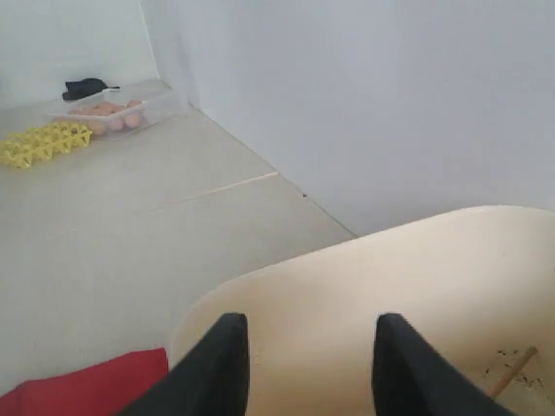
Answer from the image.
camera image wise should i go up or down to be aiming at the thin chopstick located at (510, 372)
down
